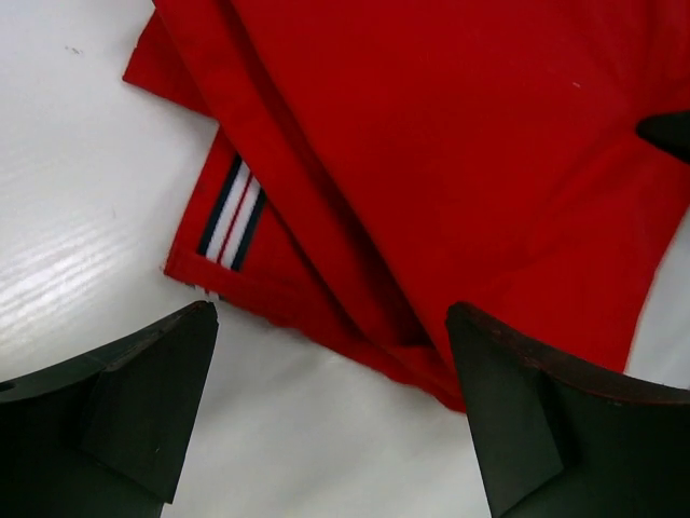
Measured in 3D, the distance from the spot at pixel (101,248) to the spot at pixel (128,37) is 4 inches.
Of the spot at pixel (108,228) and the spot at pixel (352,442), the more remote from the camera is the spot at pixel (352,442).
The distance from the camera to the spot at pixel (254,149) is 7 inches.
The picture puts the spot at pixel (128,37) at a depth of 7 inches.
